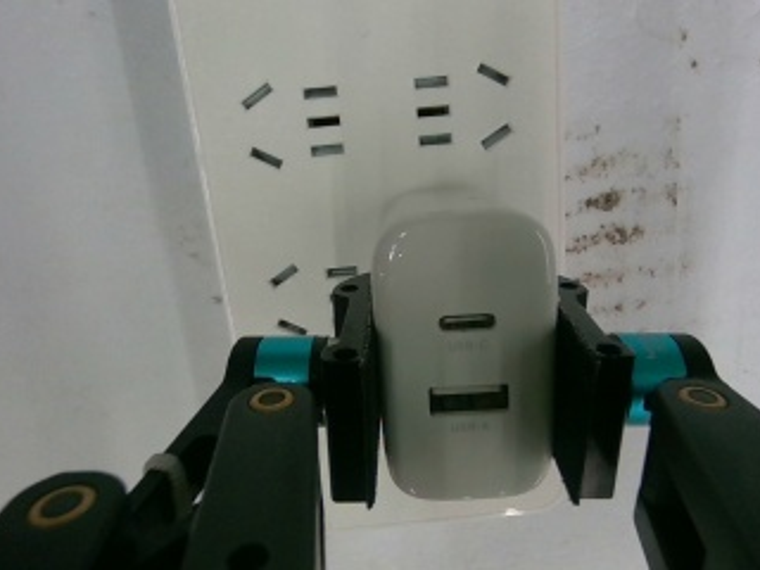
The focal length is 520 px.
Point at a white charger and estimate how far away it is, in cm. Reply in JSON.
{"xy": [464, 357], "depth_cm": 8.4}
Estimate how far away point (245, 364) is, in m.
0.082
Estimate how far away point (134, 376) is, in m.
0.164
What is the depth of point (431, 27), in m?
0.114
